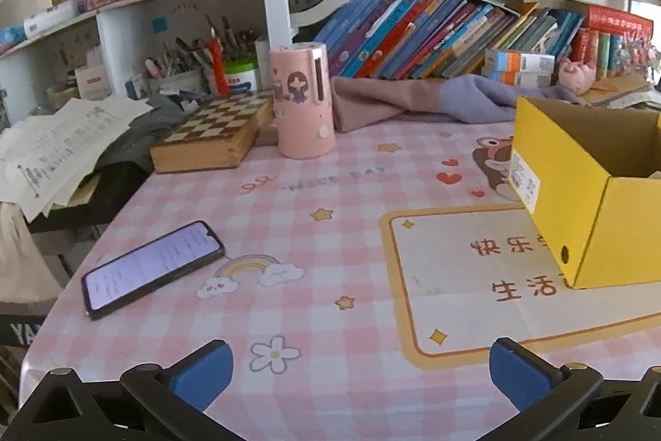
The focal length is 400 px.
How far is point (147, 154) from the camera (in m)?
0.584
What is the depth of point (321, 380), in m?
0.281
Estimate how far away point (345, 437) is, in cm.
24.5
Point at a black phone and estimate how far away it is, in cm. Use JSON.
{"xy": [154, 267], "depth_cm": 37.6}
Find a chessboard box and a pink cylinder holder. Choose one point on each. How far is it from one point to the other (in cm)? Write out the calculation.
Chessboard box: at (212, 135), depth: about 56.0 cm
Pink cylinder holder: at (301, 99), depth: about 52.6 cm
Offset across the image: about 14.8 cm
Depth offset = 56.0 - 52.6 = 3.4 cm
Distance = sqrt(offset across the image^2 + depth offset^2) = sqrt(14.8^2 + 3.4^2) = 15.2 cm
